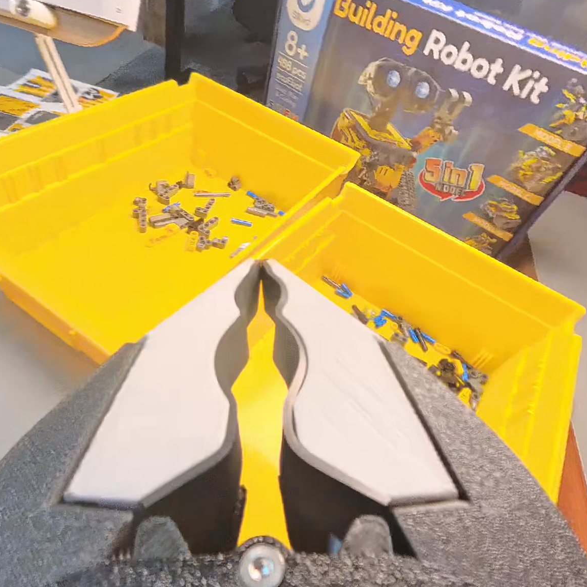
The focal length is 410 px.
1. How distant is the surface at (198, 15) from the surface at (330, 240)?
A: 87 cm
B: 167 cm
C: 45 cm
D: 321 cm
D
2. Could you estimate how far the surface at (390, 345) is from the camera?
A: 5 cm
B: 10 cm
B
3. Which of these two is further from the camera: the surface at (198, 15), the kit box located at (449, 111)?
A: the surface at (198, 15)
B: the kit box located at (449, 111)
A
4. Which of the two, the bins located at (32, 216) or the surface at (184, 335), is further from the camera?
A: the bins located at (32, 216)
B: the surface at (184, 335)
A
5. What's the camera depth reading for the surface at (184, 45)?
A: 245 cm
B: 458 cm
A
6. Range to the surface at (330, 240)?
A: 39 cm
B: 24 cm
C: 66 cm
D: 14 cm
A
